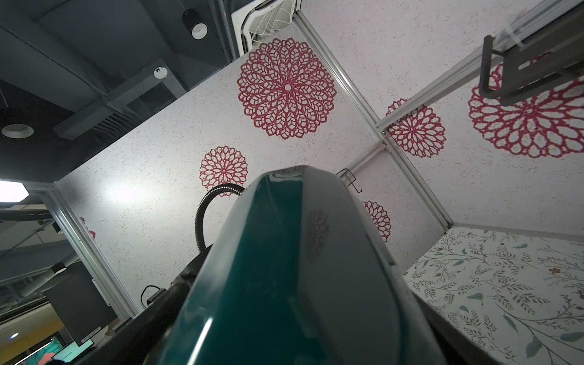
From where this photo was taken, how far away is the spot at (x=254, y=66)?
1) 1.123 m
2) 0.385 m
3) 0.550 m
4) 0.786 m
4
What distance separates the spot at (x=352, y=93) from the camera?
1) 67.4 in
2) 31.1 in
2
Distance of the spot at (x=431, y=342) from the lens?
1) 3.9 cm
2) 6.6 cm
2
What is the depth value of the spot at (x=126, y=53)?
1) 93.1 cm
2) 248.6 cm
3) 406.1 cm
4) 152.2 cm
2
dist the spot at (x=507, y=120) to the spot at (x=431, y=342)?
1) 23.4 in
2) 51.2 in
1
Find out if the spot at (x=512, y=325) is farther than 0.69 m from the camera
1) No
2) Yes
1
